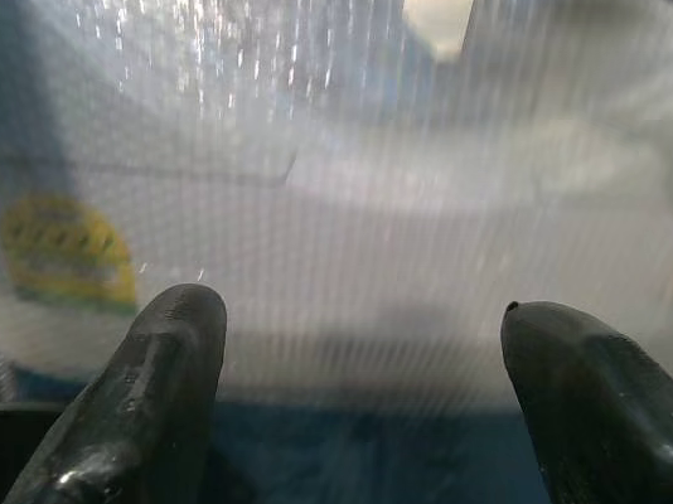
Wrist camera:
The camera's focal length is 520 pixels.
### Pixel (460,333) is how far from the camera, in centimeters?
32.7 cm.

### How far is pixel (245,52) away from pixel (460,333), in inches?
8.3 in.

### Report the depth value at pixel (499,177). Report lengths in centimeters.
27.8 cm.

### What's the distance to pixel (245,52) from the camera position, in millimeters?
244 mm.

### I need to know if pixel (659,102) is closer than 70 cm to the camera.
Yes.

